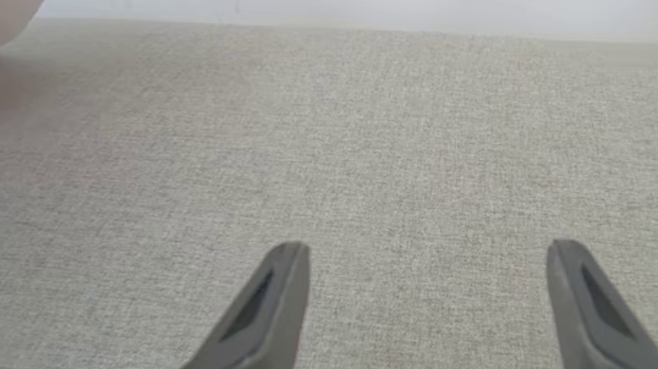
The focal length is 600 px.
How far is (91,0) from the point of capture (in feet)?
1.915

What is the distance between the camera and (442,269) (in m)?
0.207

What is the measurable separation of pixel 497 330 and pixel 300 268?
108 millimetres

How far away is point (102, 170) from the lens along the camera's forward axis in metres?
0.267

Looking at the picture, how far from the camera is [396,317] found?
195 millimetres

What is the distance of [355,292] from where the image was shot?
0.670 feet

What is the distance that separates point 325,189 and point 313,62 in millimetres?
109

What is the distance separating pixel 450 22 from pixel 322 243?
0.346m

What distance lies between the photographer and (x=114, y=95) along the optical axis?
0.312m

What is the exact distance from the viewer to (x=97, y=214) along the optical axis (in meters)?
0.246

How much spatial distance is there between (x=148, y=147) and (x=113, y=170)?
0.018m

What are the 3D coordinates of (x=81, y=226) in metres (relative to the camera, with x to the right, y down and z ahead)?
(-0.090, 0.016, 0.242)

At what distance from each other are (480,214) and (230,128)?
12.0 cm

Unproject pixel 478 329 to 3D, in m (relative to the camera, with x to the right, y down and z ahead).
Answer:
(0.048, 0.047, 0.188)

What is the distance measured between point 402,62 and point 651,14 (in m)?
0.274

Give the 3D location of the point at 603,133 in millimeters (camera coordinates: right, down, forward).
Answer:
(123, -23, 255)

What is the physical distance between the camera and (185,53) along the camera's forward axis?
35.1 centimetres

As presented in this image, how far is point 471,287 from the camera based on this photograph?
7.86 inches
